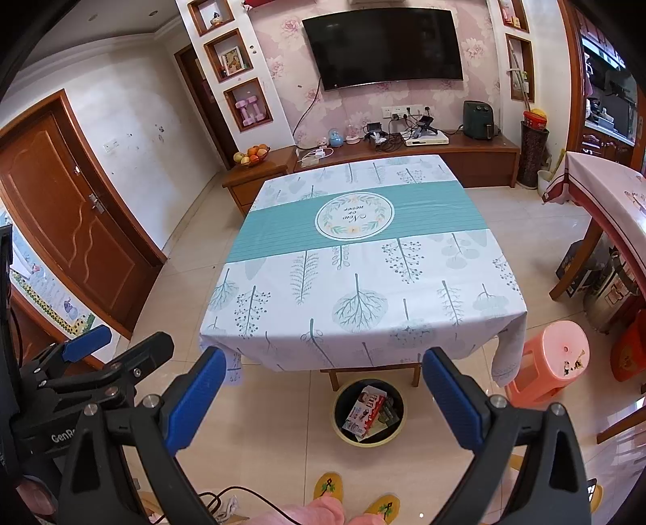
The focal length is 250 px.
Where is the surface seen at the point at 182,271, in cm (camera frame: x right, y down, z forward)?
(-120.0, -5.3, 184.3)

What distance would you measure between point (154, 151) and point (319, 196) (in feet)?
7.883

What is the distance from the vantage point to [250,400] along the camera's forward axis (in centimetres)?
101.8

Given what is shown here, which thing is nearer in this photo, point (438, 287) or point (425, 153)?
point (438, 287)

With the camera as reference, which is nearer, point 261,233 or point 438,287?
point 438,287

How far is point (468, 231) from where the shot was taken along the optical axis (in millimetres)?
480

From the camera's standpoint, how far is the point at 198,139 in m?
2.581

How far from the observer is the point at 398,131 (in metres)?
1.654

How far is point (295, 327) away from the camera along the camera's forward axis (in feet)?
1.443

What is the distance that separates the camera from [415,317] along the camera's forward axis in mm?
391

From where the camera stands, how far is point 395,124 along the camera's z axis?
1617mm

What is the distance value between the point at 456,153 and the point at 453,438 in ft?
5.590

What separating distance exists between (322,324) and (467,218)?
0.417 metres

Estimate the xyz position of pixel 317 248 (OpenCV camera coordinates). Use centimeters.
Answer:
(-1.6, -6.8, 56.1)

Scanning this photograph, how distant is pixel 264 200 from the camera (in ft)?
2.568

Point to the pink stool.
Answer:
[553,355]

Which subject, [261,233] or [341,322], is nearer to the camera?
[341,322]

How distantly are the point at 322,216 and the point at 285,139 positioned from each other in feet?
4.618
